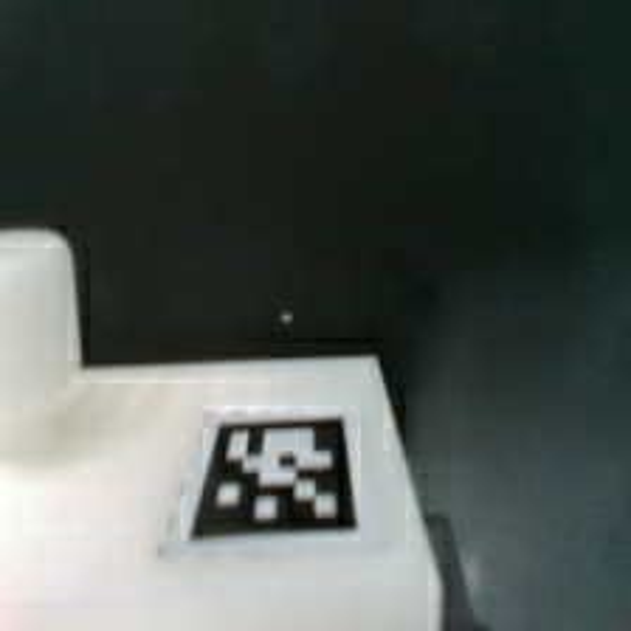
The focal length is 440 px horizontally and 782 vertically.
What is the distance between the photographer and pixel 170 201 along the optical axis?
8.8cm

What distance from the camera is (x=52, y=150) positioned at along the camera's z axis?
0.09m

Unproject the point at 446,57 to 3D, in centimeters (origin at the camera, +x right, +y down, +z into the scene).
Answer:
(2.4, -2.7, 8.4)

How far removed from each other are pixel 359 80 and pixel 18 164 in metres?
0.07

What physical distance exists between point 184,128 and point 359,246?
0.04m

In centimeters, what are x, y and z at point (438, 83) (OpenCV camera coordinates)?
(2.3, -2.4, 8.5)

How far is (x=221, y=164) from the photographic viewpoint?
0.284 feet

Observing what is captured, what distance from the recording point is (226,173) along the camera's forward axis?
87 mm

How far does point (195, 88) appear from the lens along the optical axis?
84 millimetres

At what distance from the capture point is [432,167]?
0.09 m

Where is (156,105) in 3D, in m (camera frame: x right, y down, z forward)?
(-0.031, -0.022, 0.085)

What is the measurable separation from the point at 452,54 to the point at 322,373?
1.66 inches

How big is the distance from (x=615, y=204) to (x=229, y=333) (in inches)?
3.13

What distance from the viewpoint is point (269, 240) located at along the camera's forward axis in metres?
0.09

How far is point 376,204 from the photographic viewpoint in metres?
0.09

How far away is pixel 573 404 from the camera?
0.10 m

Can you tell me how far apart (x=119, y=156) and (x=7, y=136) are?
2.1 cm

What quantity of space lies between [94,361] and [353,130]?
6.0 centimetres
